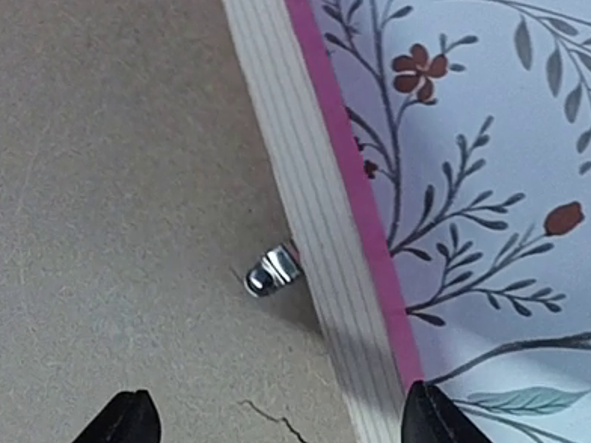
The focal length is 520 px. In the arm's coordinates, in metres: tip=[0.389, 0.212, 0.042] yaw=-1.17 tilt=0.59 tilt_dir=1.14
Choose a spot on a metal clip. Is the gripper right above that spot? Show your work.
Metal clip: at (278, 268)
Going straight down, the gripper lands at: (329, 354)
Gap right in the image ≈ -0.014 m
Gap up in the image ≈ 0.022 m
Image right, in the arm's axes = (cos(yaw), sin(yaw)) = (cos(-1.17), sin(-1.17)) = (0.390, -0.921)
Image up, in the arm's axes = (-sin(yaw), cos(yaw)) = (0.921, 0.390)
Move = gap right × image right + gap up × image up = -0.014 × (0.390, -0.921) + 0.022 × (0.921, 0.390) = (0.015, 0.021) m
Goal = tip + move = (0.389, 0.212) + (0.015, 0.021) = (0.404, 0.233) m
Length of the move = √(0.015² + 0.021²) = 0.026 m
Lined up (within 0.02 m)? 0.026 ≥ 0.02, so no
